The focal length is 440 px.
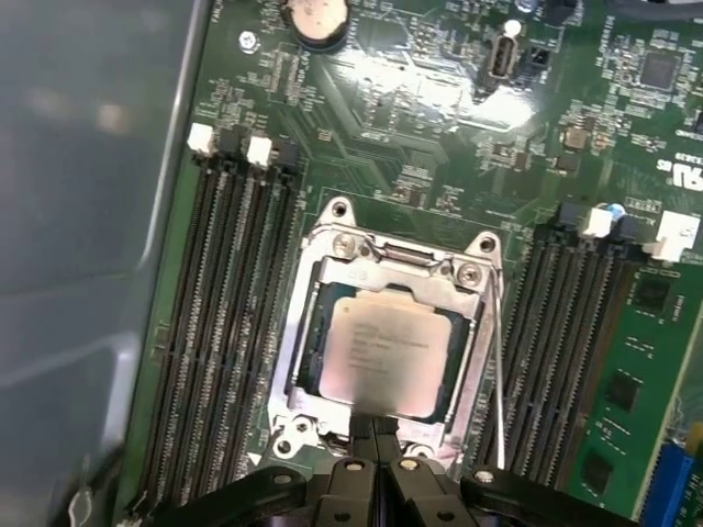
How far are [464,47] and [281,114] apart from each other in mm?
70

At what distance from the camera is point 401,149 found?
159mm

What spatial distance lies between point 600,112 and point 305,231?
0.115m

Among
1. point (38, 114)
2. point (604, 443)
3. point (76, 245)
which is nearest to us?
point (38, 114)

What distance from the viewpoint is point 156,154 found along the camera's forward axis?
151mm

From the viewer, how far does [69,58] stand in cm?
10.2

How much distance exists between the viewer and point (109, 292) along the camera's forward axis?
0.142m

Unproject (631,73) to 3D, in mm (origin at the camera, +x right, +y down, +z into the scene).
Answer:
(101, -70, 154)

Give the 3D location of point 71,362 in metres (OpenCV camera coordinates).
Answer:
(-0.085, 0.029, 0.132)

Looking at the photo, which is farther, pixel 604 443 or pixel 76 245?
pixel 604 443

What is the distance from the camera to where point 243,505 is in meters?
0.093

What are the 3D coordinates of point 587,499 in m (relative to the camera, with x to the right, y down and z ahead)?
(0.082, 0.079, 0.148)

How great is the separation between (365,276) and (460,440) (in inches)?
2.88

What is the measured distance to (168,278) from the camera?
16.5 centimetres

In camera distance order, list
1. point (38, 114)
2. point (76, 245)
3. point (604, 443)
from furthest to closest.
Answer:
1. point (604, 443)
2. point (76, 245)
3. point (38, 114)

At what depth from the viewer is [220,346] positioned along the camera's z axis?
16.6 centimetres

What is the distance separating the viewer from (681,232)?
0.516 feet

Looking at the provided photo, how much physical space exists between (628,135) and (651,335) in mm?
72

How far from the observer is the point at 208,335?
0.544 ft

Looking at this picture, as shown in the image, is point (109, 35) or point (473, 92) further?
point (473, 92)

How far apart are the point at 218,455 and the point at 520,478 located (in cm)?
11.6

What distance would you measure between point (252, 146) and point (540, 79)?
0.106m
